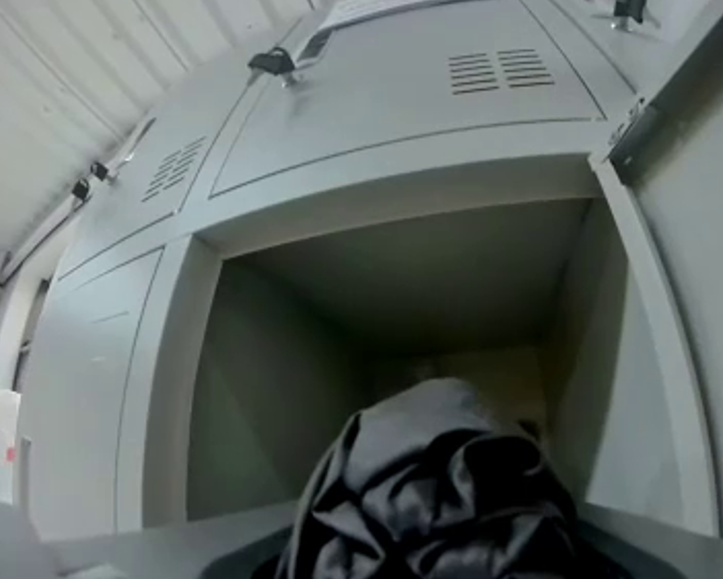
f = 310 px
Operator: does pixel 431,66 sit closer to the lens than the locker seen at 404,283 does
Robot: yes
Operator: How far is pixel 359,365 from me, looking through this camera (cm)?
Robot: about 48.8 centimetres
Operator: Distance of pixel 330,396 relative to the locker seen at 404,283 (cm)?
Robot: about 18.0 centimetres
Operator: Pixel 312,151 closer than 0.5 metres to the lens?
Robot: yes
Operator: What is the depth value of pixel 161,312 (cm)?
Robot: about 18.9 centimetres
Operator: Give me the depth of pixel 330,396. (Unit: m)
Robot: about 0.384 metres
